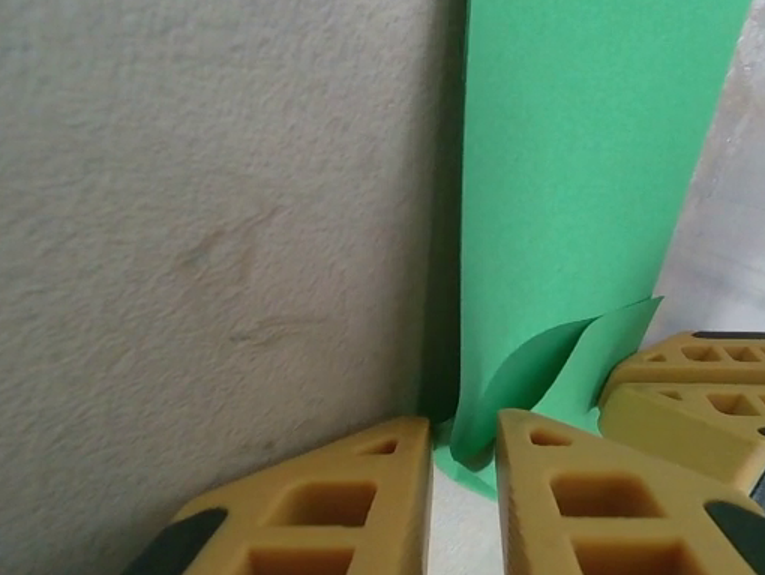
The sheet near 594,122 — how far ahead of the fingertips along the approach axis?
31 mm.
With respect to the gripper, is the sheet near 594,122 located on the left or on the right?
Right.
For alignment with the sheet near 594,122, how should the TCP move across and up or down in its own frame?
Right 24 mm; up 43 mm.
